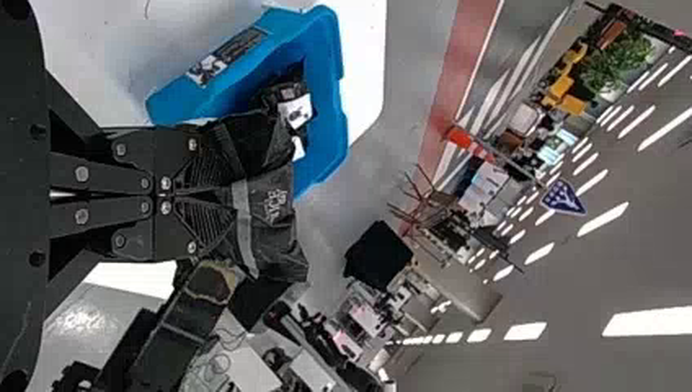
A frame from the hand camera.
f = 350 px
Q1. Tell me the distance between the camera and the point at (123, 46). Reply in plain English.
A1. Close to 0.31 m.

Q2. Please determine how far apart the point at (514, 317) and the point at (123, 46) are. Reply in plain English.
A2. My estimate is 6.51 m.

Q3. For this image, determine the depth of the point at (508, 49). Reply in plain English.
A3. Approximately 4.52 m.

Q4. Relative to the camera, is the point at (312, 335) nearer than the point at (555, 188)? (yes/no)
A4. Yes

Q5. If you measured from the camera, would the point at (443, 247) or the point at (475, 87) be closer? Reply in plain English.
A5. The point at (475, 87) sits closer.

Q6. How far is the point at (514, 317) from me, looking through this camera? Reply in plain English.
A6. It's about 5.71 m away.

